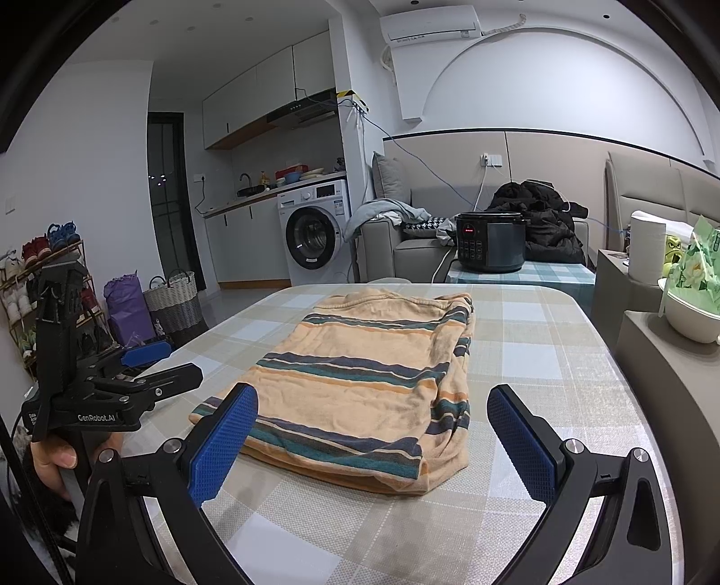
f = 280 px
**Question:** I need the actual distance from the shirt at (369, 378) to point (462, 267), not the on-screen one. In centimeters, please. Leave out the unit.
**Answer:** 95.7

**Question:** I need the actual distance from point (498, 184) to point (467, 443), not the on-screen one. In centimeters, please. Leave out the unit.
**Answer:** 248.1

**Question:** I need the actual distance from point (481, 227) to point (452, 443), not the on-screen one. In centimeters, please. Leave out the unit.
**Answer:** 93.9

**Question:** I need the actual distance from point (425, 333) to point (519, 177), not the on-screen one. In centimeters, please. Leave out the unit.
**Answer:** 242.2

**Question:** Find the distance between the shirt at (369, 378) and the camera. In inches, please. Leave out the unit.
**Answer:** 10.6

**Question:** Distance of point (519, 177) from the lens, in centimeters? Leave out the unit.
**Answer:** 202.4

